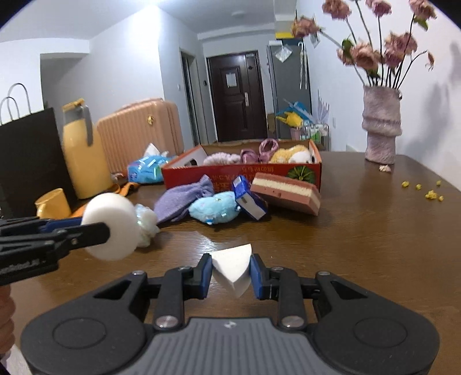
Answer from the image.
In the comparison between the small white wedge sponge at column 232, row 268 and the yellow jug at column 81, row 150, the closer to the camera is the small white wedge sponge.
Between the blue fluffy toy at column 215, row 206 and the vase at column 380, row 127, the one that comes first in depth is the blue fluffy toy.
Measured from the camera, the blue packet at column 249, row 200 is 31.7 centimeters away.
